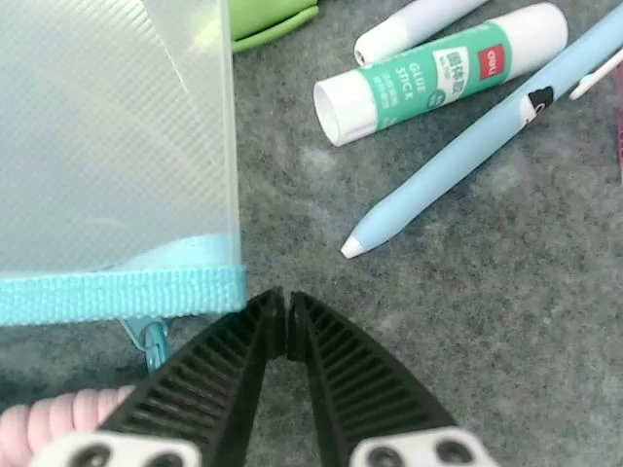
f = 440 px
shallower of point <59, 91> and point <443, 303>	point <59, 91>
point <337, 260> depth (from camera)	0.14 m
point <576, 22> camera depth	0.16 m
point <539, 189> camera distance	0.15 m
